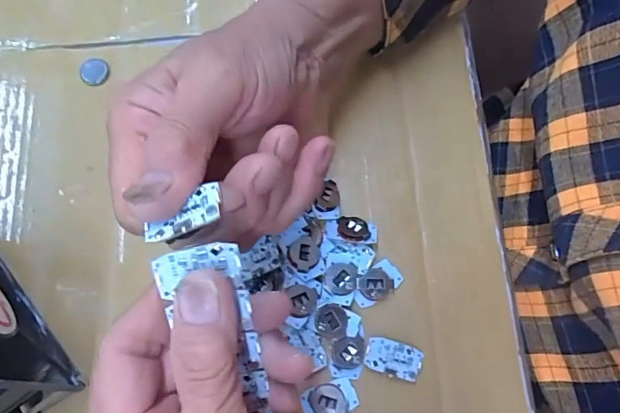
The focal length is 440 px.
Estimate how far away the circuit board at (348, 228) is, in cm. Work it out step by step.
Opposite edges: (326, 228), (377, 231)
Actual span ≈ 3.0 cm
Span in the image = √((377 - 326)² + (231 - 228)²) = 51 px
Distance from the camera = focal length × actual span / span in the image = 440 × 3.0 / 51 = 25.9 cm
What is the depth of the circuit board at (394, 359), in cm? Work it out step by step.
Opposite edges: (365, 350), (422, 368)
Actual span ≈ 3.2 cm
Span in the image = √((422 - 365)² + (368 - 350)²) = 60 px
Distance from the camera = focal length × actual span / span in the image = 440 × 3.2 / 60 = 23.5 cm
